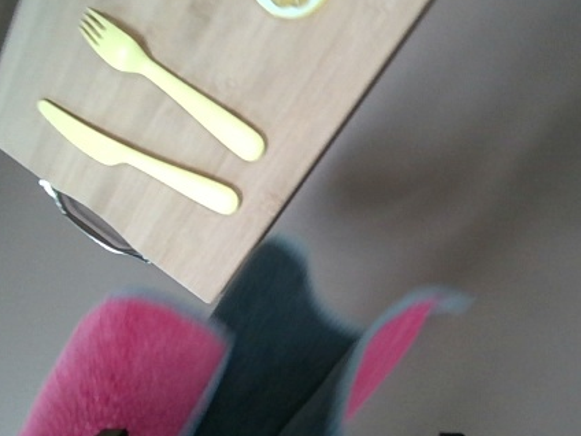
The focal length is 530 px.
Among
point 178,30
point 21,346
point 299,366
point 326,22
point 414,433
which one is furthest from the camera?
point 21,346

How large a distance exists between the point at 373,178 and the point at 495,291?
12.3cm

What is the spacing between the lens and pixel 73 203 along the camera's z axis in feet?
1.490

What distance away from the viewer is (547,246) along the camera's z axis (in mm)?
361

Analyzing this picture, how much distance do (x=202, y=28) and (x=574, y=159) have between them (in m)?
0.265

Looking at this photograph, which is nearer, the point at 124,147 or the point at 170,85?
the point at 170,85

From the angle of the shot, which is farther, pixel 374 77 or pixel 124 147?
pixel 124 147

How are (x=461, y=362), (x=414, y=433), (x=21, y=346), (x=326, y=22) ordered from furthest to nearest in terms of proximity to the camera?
(x=21, y=346) > (x=414, y=433) > (x=461, y=362) > (x=326, y=22)

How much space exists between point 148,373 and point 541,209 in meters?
0.285

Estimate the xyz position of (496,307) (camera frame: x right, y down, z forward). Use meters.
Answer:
(0.154, 0.067, 0.384)

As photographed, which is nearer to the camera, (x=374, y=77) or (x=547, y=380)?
(x=374, y=77)

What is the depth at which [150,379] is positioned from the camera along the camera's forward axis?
7.48 inches

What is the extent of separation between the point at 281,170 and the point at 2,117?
0.236m

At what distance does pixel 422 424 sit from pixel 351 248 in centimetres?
16.6

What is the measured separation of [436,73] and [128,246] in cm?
28.1

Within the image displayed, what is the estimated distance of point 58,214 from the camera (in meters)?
0.465

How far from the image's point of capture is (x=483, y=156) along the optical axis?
357mm

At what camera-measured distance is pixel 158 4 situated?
0.377 m

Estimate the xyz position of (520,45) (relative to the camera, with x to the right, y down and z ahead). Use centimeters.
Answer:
(14.5, -10.8, 33.1)

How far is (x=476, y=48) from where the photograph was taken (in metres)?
0.339

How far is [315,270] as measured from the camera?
0.416 metres

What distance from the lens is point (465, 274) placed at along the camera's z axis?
384 millimetres

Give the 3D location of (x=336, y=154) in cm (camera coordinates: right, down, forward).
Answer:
(3.4, -4.5, 38.5)
